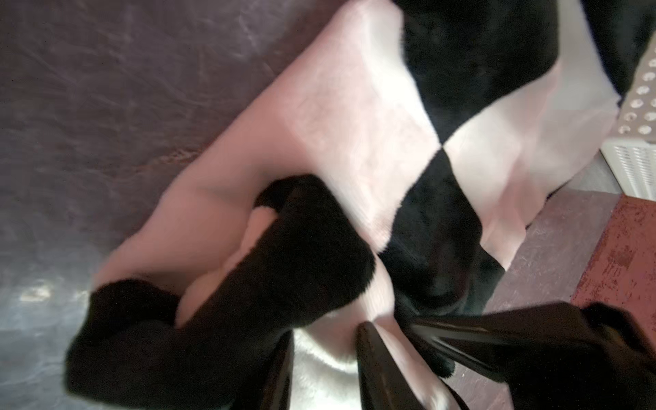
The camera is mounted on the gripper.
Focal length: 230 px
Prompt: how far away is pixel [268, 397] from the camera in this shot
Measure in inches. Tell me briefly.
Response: The distance between the lens and pixel [268, 397] is 2.4 in.

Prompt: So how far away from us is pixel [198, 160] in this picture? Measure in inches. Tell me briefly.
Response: The camera sees pixel [198, 160] at a depth of 3.4 in.

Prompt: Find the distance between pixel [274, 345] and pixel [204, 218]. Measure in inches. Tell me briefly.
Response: The Euclidean distance from pixel [274, 345] to pixel [204, 218] measures 1.9 in.

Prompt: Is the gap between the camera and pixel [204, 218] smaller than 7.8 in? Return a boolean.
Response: true

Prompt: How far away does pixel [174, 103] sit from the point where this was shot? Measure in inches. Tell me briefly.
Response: Pixel [174, 103] lies at roughly 3.2 in from the camera.

